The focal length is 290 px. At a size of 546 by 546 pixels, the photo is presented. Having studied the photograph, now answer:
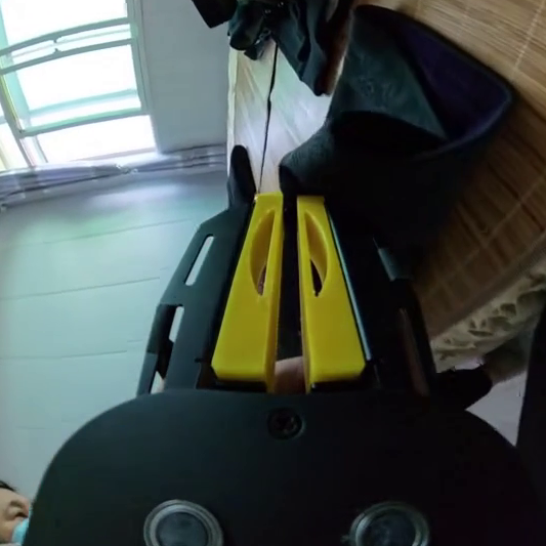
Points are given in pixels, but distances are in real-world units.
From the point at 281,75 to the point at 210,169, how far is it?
2748 millimetres

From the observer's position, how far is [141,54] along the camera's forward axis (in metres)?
2.013

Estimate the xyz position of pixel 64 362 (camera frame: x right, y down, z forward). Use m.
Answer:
(-1.896, 0.911, 2.225)

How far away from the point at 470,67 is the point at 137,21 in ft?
9.401

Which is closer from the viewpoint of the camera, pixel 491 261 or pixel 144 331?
pixel 491 261

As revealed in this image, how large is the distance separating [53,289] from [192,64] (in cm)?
266.7

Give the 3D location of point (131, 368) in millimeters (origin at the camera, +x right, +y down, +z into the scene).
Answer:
(-1227, 878, 2337)

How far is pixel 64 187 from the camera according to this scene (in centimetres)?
291.4

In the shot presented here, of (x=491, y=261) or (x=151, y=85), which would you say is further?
(x=151, y=85)

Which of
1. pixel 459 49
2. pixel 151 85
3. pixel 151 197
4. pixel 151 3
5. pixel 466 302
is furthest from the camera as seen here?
pixel 151 197

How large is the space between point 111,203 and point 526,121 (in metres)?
3.665

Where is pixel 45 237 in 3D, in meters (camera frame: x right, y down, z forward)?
(-2.652, -0.269, 2.740)

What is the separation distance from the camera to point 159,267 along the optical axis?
2799 millimetres

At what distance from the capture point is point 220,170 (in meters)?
3.386

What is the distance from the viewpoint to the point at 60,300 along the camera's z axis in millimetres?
2475

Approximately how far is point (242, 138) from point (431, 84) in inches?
59.12

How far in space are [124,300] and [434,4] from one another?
295.5 cm

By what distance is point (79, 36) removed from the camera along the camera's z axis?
171.3 centimetres

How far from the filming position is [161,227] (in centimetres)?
300.2

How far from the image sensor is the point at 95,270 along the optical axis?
2.678m

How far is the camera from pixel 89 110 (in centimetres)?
245.3

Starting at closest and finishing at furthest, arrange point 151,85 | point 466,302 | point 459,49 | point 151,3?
point 459,49 < point 466,302 < point 151,3 < point 151,85

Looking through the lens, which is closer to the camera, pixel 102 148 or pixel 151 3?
pixel 151 3
